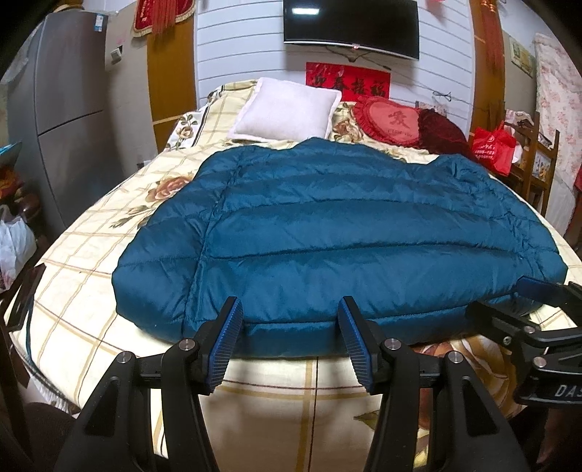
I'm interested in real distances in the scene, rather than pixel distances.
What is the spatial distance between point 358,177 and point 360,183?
14 mm

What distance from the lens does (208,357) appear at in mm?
70

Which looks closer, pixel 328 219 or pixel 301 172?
pixel 328 219

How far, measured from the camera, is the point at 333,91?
862mm

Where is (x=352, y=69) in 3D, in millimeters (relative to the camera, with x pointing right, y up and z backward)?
(341, 975, -936)

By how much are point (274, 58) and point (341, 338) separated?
4.401ft

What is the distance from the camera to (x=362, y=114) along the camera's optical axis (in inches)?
40.24

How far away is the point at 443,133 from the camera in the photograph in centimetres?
97.9

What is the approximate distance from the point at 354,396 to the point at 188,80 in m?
1.483

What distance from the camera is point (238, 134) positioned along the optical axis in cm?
79.5

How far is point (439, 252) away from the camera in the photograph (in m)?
0.150

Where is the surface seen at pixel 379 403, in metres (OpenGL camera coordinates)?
(0.066, -0.120, -0.126)

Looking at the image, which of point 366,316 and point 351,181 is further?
point 351,181

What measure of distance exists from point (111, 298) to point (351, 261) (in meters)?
0.272

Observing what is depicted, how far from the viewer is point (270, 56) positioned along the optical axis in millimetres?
908

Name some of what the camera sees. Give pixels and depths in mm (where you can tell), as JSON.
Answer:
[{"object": "white pillow", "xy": [287, 110], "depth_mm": 788}, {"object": "bed", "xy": [91, 254]}, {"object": "red bag", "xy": [492, 146]}, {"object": "dark red cushion", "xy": [443, 136], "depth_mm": 974}, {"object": "red heart cushion", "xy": [393, 121], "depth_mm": 984}, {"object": "grey fridge", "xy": [61, 120]}]

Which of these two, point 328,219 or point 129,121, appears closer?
point 328,219

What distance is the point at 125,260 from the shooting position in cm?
14.5
